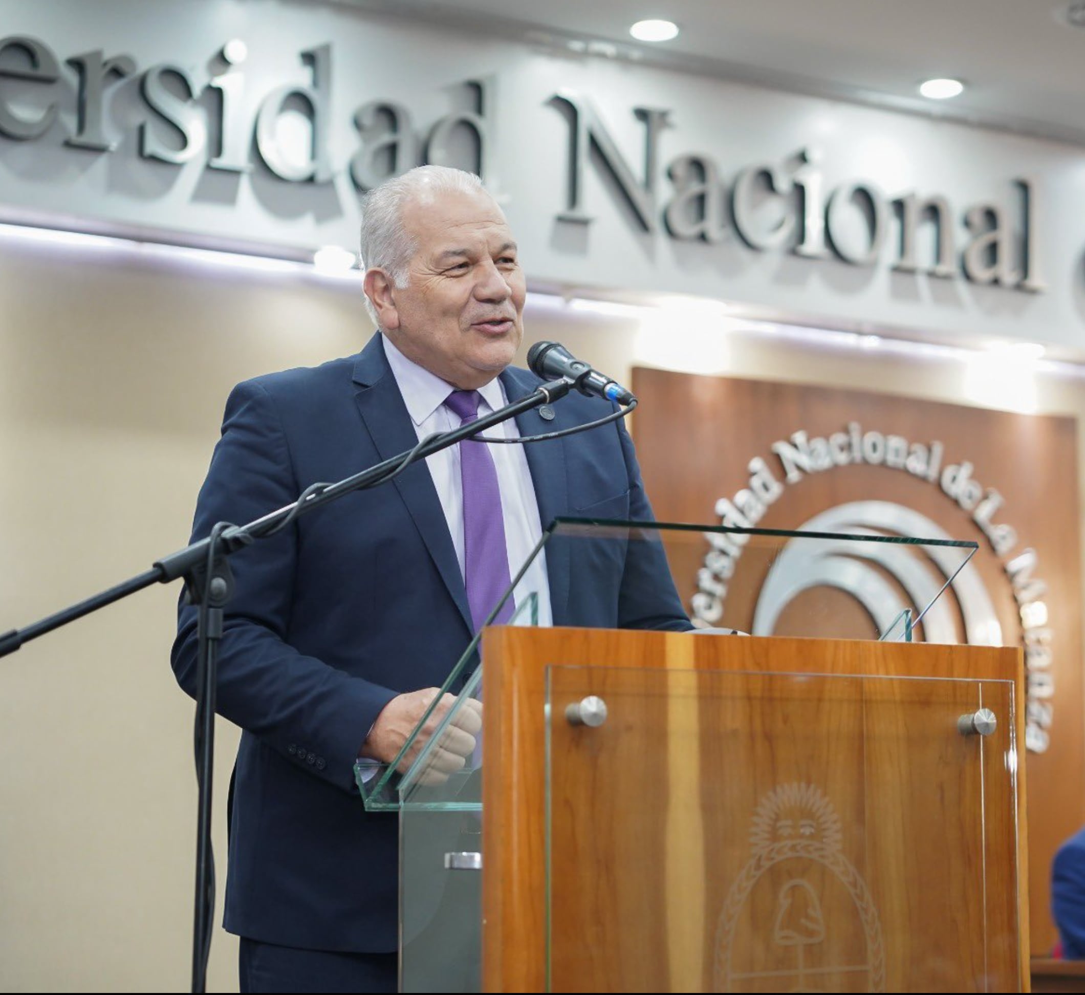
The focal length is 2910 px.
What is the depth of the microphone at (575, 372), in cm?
267.4
